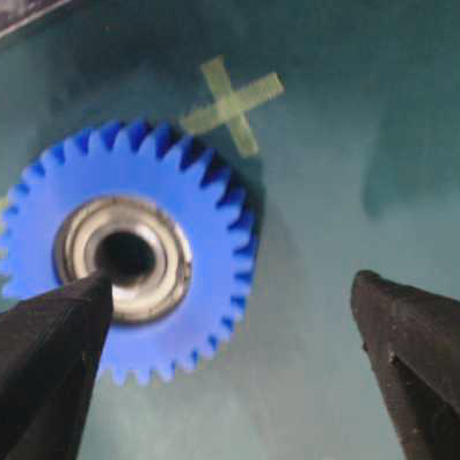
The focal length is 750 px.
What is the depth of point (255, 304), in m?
0.205
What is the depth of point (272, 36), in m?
0.180
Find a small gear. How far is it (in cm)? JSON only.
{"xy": [132, 201], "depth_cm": 18.8}
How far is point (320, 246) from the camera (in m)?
0.196
